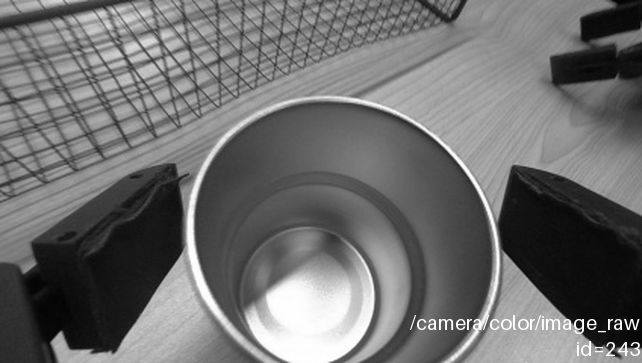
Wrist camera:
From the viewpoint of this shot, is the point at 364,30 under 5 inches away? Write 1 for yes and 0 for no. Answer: 0
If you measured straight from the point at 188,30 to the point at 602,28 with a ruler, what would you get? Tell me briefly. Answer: Estimated: 13.9 inches.
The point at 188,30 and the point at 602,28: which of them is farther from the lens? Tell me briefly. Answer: The farther one is the point at 602,28.
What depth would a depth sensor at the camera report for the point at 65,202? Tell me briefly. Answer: Close to 6.2 inches.
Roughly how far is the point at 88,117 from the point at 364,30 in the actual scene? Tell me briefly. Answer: Close to 8.0 inches.
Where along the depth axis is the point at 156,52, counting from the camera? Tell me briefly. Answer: Somewhere near 8.6 inches.
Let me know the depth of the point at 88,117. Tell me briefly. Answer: About 7.2 inches.
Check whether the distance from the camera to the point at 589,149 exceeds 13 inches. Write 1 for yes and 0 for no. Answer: 0
